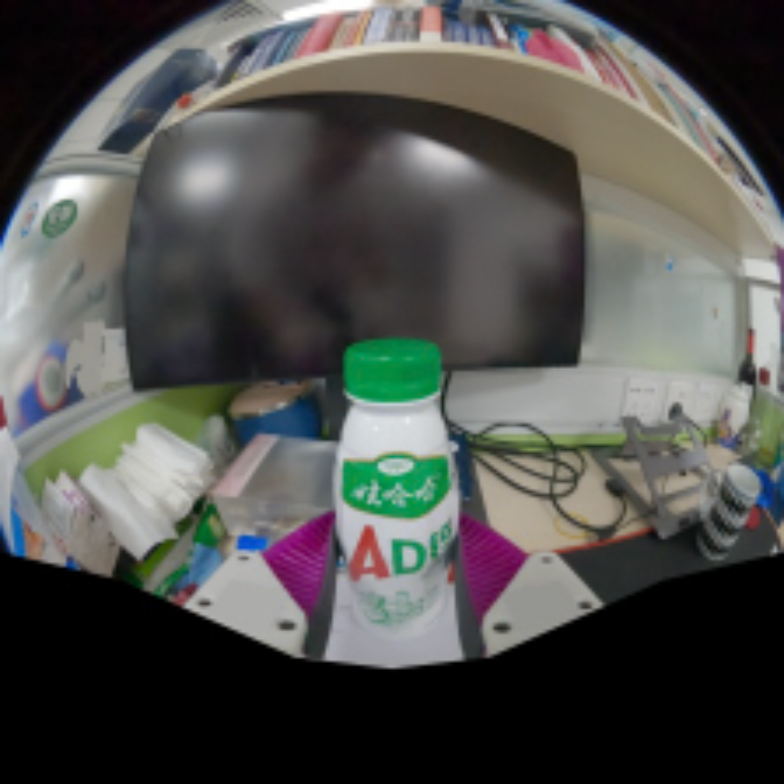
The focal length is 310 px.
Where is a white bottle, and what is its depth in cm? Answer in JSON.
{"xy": [397, 481], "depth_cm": 9.8}
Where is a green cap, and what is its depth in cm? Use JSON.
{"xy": [376, 372], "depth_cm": 9.4}
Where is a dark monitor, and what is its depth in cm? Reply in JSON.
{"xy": [274, 239], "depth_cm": 25.8}
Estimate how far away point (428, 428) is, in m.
0.101
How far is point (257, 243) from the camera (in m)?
0.254
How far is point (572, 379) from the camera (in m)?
0.421
